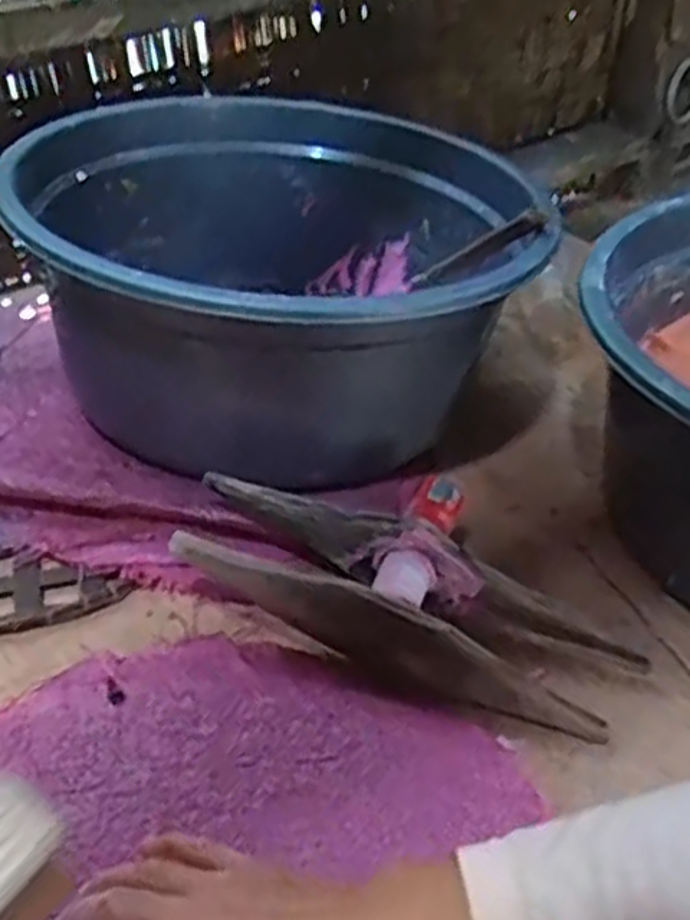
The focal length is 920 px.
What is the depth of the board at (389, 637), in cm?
53.5
